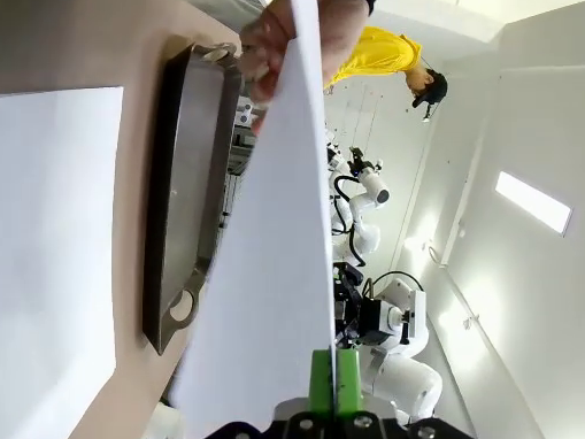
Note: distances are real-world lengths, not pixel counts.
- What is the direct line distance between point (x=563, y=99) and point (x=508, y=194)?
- 78cm
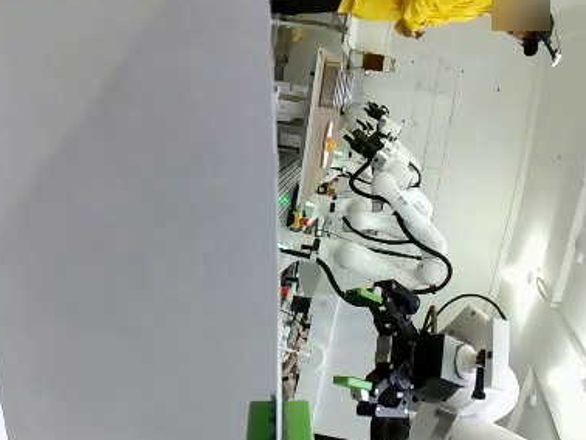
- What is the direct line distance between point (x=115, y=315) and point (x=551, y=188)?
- 410cm
